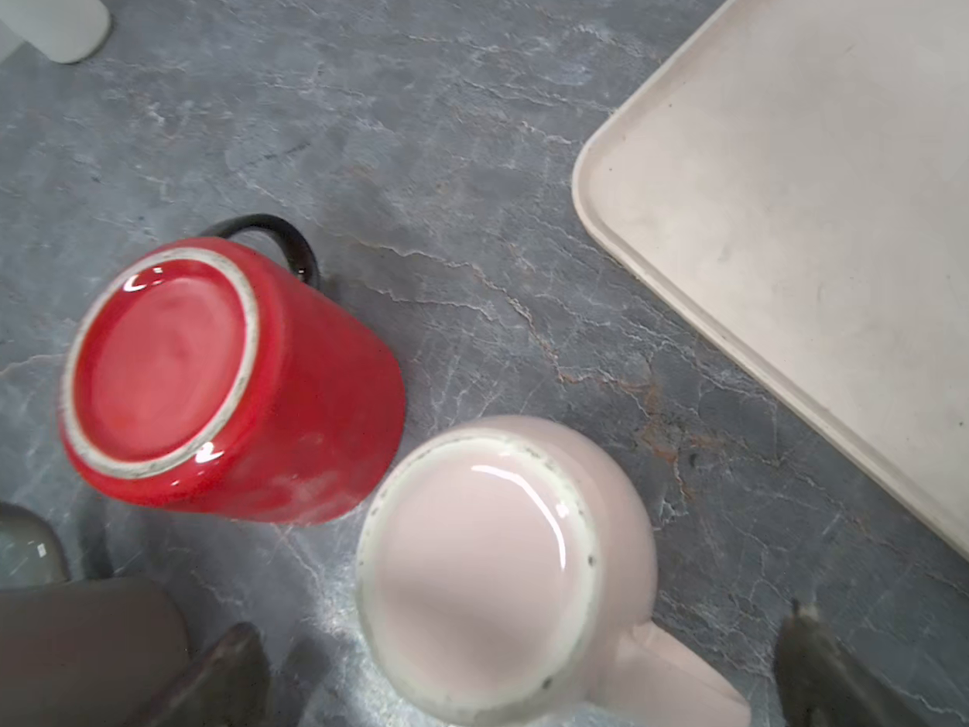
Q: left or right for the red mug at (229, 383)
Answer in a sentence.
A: To center on the red mug at (229, 383), the arm must translate left.
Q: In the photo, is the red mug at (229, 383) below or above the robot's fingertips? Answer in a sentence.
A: The red mug at (229, 383) appears above the robot's fingertips in the photo.
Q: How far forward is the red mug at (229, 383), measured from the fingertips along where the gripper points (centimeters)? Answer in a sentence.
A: The forward offset of the red mug at (229, 383) from the gripper's fingertips along the gripper's pointing direction is 7.3 centimeters.
